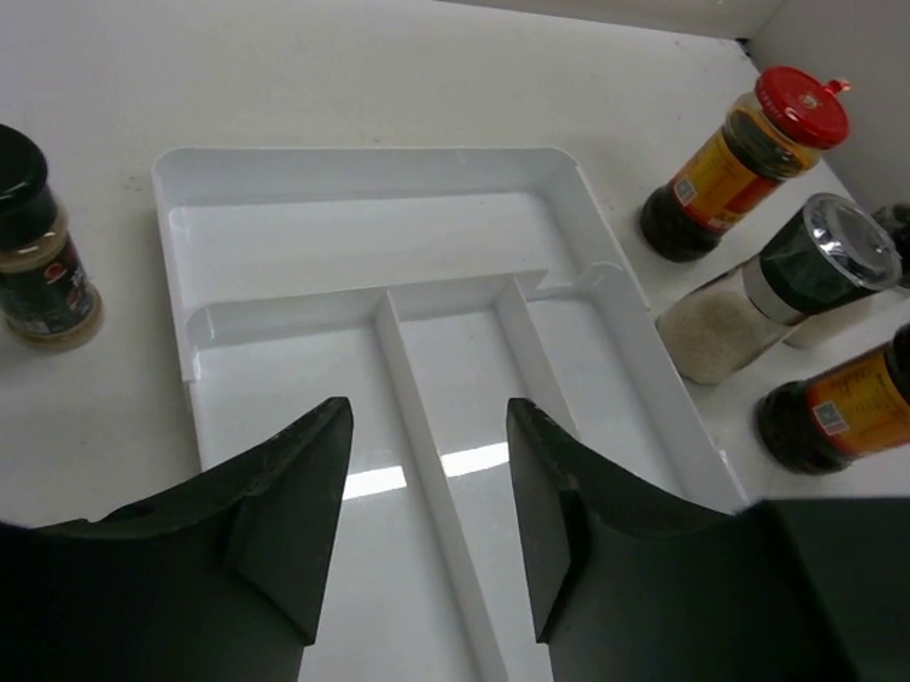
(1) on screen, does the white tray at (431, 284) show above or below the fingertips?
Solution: above
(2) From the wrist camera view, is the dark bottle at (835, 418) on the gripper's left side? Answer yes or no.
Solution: no
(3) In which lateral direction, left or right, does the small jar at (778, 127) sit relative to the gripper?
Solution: right
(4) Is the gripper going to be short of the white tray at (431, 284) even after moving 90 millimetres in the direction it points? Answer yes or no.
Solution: yes
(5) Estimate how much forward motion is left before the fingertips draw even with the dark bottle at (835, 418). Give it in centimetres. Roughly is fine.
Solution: 10 centimetres
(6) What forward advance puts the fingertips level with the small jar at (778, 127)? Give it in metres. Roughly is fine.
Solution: 0.23 metres
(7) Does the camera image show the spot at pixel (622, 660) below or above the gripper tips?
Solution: below
